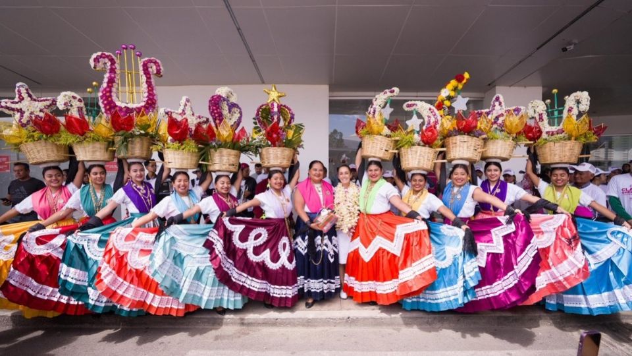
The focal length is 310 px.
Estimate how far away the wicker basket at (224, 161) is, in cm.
366.2
